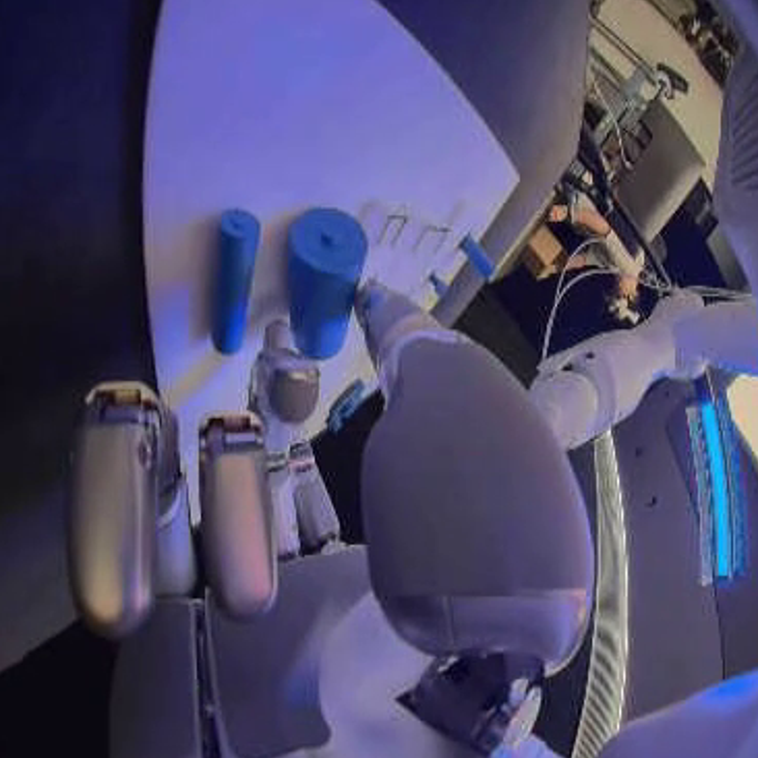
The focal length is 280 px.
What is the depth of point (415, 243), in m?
0.159
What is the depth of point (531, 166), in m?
0.276
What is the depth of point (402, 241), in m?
0.151
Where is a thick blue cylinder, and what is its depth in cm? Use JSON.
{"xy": [239, 228], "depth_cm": 7.8}
